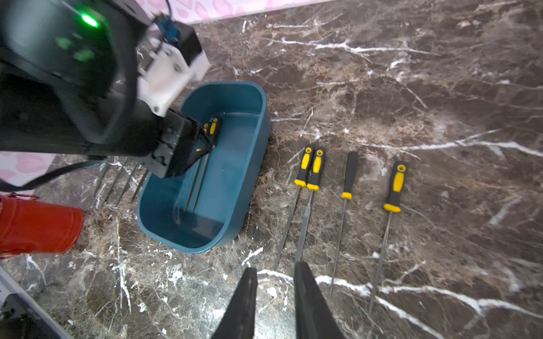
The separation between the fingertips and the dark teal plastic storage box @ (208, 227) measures 0.237 meters.
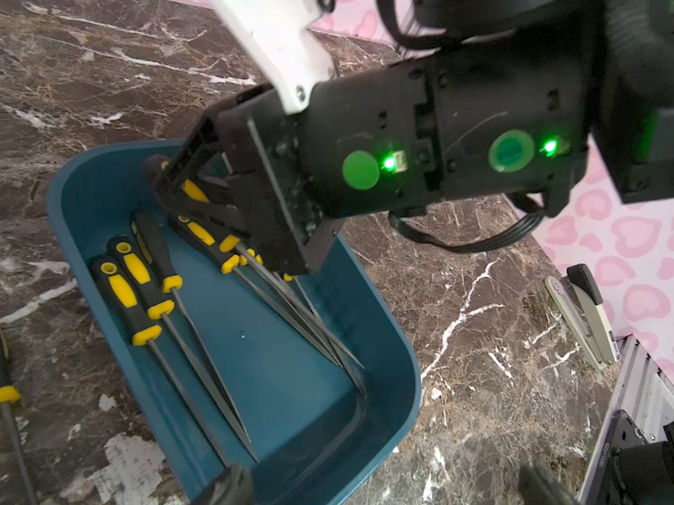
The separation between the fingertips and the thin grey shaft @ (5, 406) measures 0.220 meters.
